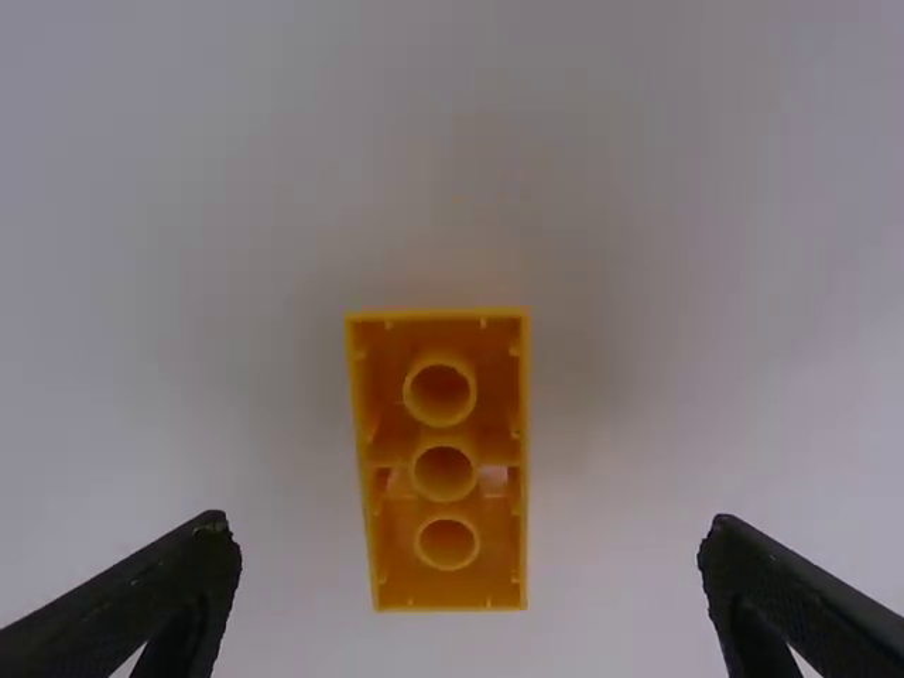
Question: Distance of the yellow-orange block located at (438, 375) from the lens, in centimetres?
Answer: around 9.9 cm

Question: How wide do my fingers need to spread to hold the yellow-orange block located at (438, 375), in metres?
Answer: around 0.030 m

